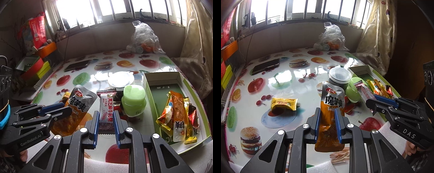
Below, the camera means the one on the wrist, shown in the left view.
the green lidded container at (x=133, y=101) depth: 163 millimetres
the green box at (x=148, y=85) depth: 218 millimetres
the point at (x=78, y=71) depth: 450 millimetres
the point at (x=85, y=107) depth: 160 millimetres
